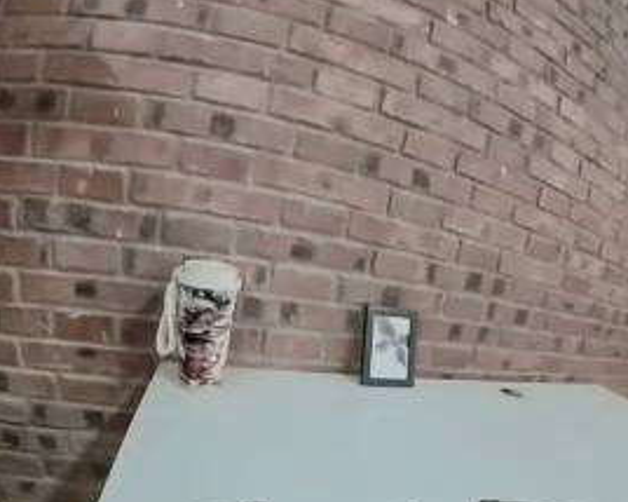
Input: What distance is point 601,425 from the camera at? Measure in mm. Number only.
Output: 532
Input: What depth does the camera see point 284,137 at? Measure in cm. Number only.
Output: 59.4
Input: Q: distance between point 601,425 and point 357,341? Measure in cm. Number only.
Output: 56.4
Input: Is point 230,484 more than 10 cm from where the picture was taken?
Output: yes
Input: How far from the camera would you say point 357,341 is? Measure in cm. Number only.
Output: 65.6
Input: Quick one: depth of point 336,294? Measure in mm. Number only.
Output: 638
